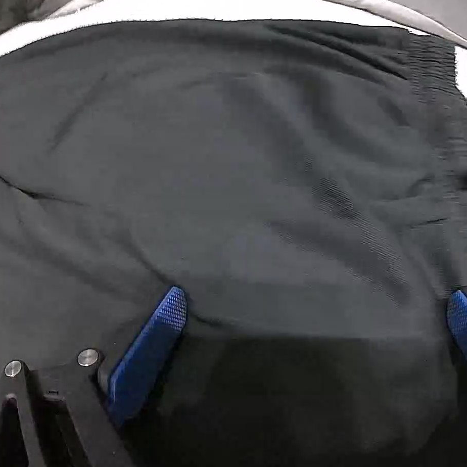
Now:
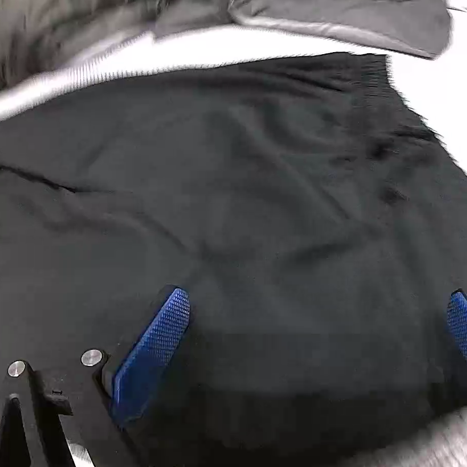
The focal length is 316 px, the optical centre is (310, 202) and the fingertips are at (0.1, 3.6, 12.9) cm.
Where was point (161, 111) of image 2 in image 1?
[164, 69]
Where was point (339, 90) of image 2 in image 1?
[396, 75]
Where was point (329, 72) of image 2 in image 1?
[382, 49]
